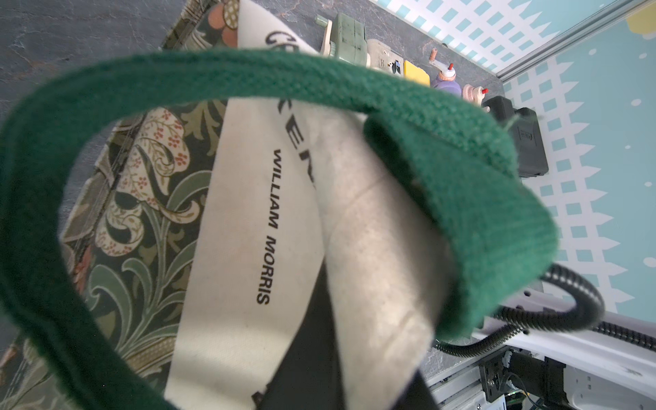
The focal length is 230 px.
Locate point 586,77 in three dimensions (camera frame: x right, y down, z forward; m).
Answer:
(0.721, -0.322, 0.643)

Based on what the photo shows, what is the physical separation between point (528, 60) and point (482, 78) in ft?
0.452

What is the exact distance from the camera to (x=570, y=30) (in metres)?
0.654

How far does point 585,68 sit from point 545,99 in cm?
10.4

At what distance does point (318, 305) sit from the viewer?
66mm

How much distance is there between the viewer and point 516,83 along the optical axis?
76.9 centimetres

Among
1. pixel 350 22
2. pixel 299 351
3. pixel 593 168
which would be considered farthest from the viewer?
pixel 593 168

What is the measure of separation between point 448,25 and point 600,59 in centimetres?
42.4

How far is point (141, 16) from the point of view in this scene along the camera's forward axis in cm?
33.7

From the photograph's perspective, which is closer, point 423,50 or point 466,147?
point 466,147

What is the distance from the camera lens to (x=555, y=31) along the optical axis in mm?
667

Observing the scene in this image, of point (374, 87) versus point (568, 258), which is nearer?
point (374, 87)

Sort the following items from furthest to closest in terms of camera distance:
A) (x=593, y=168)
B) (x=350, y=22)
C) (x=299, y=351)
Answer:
(x=593, y=168) → (x=350, y=22) → (x=299, y=351)

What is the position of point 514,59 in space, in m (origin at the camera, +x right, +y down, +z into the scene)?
(0.611, -0.437, 0.763)

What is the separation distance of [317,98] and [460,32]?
2.648 feet

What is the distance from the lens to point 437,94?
0.062 metres

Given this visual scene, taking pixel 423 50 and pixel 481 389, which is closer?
pixel 481 389

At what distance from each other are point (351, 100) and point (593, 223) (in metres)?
0.922

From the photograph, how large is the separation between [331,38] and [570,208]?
0.802 m

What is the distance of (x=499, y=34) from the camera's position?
0.663 meters

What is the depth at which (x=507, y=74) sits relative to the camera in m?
0.792

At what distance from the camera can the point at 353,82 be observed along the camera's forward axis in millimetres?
61

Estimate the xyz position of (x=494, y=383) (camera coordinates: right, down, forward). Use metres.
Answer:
(0.372, 0.394, 0.521)
